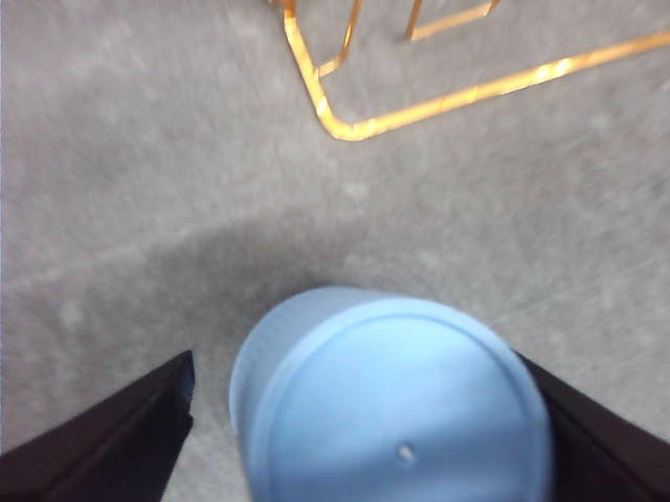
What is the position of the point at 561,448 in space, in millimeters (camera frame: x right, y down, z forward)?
(41, 38, 92)

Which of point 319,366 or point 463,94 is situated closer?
point 319,366

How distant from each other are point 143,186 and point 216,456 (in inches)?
4.43

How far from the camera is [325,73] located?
0.22m

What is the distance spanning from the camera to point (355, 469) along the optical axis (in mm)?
84

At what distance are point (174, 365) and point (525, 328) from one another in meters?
0.15

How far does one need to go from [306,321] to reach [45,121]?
0.549 ft

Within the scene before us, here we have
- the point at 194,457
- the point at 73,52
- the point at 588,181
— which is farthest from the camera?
the point at 588,181

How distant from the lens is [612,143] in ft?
0.77

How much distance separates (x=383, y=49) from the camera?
22.8 centimetres

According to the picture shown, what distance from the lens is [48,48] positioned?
0.21m

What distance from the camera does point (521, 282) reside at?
215 mm

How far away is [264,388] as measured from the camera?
8.4 centimetres

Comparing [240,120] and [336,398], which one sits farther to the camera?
[240,120]

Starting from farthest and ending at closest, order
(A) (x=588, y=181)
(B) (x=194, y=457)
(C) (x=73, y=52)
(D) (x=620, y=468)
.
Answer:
(A) (x=588, y=181) → (C) (x=73, y=52) → (B) (x=194, y=457) → (D) (x=620, y=468)

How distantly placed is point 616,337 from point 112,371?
0.21m

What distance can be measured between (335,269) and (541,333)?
96 mm

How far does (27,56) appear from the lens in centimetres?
20.4

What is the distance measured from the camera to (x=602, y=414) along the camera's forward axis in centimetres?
9.2

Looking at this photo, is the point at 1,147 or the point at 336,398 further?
the point at 1,147

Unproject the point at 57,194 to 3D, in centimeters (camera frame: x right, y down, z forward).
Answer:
(-11.8, -2.3, 19.4)

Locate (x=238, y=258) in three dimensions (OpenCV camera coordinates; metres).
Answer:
(-0.046, 0.004, 0.199)

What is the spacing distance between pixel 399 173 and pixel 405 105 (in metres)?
0.03
